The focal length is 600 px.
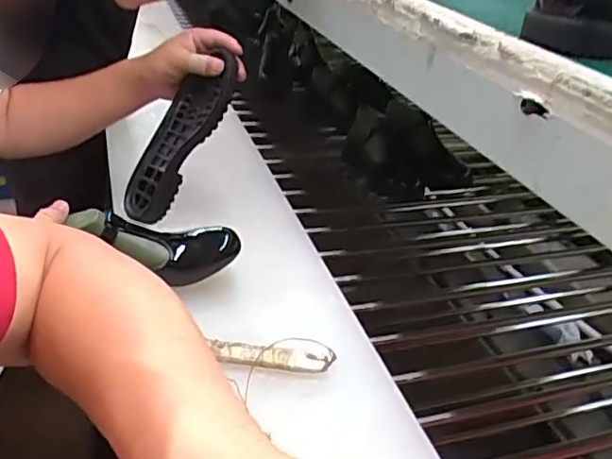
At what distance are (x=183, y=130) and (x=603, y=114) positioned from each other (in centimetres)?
52.9

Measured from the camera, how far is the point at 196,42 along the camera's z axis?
0.759 metres

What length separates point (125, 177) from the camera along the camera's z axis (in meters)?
1.042

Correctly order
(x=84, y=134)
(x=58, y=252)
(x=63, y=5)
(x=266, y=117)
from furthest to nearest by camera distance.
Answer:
(x=266, y=117), (x=63, y=5), (x=84, y=134), (x=58, y=252)

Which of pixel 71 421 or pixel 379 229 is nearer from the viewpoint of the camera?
pixel 71 421

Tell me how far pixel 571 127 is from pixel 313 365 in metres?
0.328

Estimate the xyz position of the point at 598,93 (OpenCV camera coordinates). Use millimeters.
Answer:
(180, -84, 370)

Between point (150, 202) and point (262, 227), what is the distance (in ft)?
0.579

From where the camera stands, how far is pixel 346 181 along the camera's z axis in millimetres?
1114

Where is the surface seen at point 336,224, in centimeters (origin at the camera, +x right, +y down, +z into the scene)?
(4.9, -0.8, 96.0)

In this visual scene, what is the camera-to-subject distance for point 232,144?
1035 mm

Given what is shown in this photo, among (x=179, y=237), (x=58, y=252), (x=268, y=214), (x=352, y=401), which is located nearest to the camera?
(x=58, y=252)

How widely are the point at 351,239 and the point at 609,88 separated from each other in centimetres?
55.4

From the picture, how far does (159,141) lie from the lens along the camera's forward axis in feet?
2.559

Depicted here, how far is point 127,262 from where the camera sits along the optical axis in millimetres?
361

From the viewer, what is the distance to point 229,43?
727mm

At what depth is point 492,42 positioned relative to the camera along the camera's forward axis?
0.458 m

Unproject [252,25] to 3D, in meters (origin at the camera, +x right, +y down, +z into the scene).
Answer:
(-0.170, -0.651, 1.911)

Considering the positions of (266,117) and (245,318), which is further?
(266,117)

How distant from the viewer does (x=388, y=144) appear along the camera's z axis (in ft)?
3.460

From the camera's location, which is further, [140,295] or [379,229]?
[379,229]

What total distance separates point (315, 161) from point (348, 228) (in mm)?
290

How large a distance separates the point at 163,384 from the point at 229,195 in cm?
66.6
